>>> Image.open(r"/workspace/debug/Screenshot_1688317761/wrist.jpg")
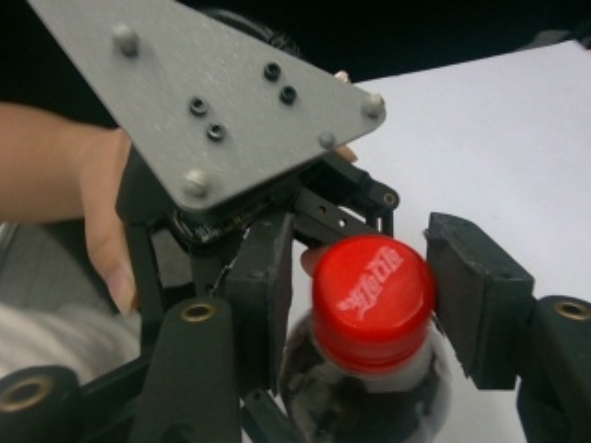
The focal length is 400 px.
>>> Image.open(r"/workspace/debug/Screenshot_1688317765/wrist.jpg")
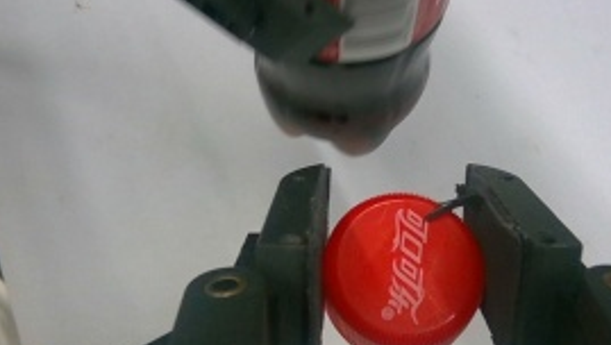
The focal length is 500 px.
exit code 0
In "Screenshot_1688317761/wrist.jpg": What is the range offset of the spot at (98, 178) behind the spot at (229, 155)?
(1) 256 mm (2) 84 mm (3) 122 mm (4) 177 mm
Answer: (2) 84 mm
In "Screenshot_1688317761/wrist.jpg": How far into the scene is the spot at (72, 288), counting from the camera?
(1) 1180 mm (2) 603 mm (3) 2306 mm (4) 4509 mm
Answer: (1) 1180 mm
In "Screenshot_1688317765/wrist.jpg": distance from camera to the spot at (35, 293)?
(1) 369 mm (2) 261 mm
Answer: (2) 261 mm
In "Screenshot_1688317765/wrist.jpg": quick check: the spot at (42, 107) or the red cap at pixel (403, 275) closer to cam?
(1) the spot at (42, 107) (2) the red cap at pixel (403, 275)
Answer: (2) the red cap at pixel (403, 275)
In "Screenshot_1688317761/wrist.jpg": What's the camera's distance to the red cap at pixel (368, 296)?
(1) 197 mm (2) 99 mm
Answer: (2) 99 mm
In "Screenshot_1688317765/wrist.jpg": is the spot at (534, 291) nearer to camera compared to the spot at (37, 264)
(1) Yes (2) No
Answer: (1) Yes
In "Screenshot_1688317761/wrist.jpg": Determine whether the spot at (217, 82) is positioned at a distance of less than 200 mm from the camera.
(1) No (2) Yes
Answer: (2) Yes
